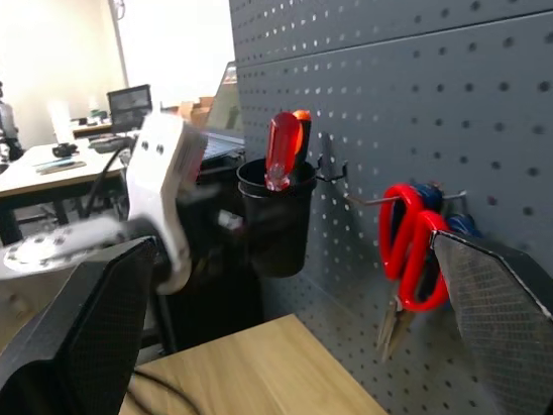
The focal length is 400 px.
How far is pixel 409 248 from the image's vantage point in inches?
10.85

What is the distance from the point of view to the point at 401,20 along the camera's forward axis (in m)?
0.30

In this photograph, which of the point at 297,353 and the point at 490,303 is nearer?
the point at 490,303

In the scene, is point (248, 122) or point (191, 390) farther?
point (248, 122)

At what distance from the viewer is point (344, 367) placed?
0.51 m

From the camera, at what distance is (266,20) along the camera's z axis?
1.613 ft

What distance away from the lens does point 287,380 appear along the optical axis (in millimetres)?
496

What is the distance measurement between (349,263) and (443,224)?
0.628 ft

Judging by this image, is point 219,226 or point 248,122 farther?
point 248,122

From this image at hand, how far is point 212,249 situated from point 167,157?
7.6cm

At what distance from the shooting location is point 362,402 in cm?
45.1

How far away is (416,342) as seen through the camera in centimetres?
35.9

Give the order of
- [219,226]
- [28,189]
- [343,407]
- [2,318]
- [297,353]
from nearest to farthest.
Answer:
1. [2,318]
2. [219,226]
3. [343,407]
4. [297,353]
5. [28,189]

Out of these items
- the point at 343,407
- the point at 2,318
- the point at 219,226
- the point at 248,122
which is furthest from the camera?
the point at 248,122

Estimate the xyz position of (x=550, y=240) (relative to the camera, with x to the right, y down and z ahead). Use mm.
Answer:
(156, 19, 231)

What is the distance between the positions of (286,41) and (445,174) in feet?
0.86

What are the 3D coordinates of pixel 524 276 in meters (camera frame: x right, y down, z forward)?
(0.046, 0.013, 0.075)

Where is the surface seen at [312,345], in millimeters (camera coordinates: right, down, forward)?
(50, 193, 555)

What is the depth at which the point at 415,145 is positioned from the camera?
309mm

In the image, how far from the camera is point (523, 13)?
0.716 feet

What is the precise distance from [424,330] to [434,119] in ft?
0.59

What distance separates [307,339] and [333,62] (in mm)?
377

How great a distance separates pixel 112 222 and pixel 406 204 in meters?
0.19
